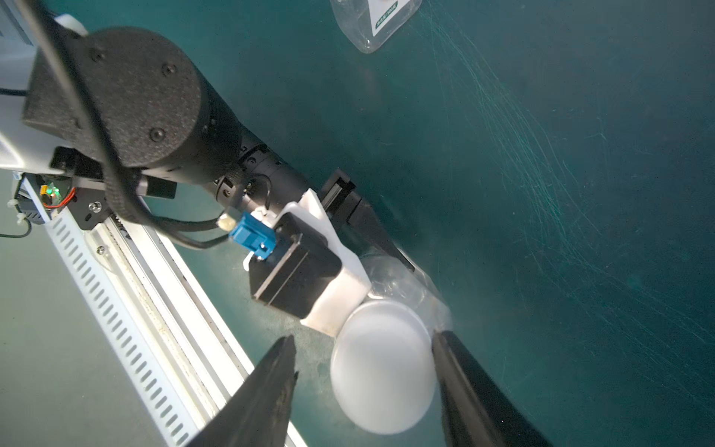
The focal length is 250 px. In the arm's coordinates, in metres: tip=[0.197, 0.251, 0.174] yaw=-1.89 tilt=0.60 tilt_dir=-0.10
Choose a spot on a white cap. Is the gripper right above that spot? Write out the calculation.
White cap: at (383, 379)
Where the gripper would land: (360, 348)
Offset right in the image ≈ 0.009 m
Offset up in the image ≈ -0.009 m
Image right, in the arm's axes = (cos(yaw), sin(yaw)) = (cos(-1.89), sin(-1.89)) = (-0.314, -0.949)
Image up, in the arm's axes = (-sin(yaw), cos(yaw)) = (0.949, -0.314)
Move = offset right × image right + offset up × image up = 0.009 × (-0.314, -0.949) + (-0.009) × (0.949, -0.314) = (-0.011, -0.006) m
Target = tip + move = (0.197, 0.251) + (-0.011, -0.006) = (0.186, 0.245) m
Distance to move = √((-0.011)² + (-0.006)²) = 0.013 m
Lined up (within 0.02 m)? 0.013 < 0.02, so yes
